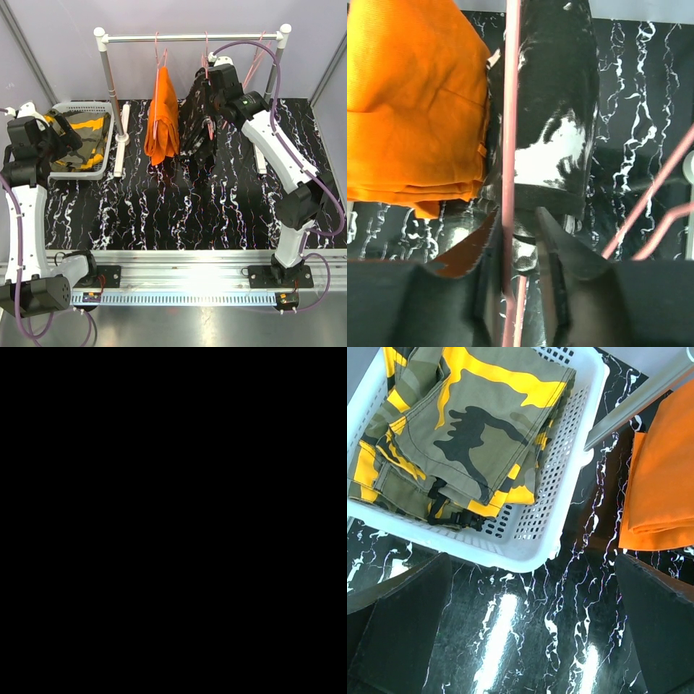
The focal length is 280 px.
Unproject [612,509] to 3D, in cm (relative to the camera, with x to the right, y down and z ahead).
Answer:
(16.6, -2.0, 49.8)

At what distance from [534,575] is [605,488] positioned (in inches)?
7.95

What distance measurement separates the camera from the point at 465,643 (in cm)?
40.4

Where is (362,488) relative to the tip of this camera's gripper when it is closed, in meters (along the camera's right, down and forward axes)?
(-0.178, -0.055, 0.164)

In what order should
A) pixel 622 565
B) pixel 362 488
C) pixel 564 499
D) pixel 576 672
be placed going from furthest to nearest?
pixel 576 672
pixel 564 499
pixel 362 488
pixel 622 565

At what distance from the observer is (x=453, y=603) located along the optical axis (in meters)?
0.409

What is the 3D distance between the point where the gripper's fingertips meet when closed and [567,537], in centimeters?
32.7

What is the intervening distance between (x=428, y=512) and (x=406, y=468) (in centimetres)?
6.1

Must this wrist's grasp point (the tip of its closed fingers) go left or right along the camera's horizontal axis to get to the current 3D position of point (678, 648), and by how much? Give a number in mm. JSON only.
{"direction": "right", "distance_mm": 41}

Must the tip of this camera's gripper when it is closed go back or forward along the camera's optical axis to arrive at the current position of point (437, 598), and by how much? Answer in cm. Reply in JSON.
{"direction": "back", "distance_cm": 2.1}

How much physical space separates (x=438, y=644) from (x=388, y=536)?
0.166 metres

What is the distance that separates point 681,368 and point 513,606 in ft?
1.195

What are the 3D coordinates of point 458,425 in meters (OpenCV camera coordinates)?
(-0.087, -0.133, 0.401)

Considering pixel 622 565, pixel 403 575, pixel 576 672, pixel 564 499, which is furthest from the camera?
pixel 576 672

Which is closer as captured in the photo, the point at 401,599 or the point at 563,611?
the point at 401,599

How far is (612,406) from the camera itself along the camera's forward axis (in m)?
0.533

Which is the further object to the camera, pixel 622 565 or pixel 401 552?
pixel 401 552

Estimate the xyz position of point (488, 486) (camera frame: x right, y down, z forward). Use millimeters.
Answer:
(-42, -44, 377)

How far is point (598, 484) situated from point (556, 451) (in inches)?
4.86

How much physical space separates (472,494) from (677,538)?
1.025 ft

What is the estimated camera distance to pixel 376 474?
325 mm

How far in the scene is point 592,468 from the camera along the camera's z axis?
50.1 cm

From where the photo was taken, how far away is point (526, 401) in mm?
417

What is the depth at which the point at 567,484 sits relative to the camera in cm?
36.5

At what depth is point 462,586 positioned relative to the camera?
0.416 meters

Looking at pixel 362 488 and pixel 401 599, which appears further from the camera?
pixel 362 488

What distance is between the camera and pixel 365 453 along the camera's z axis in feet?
1.050
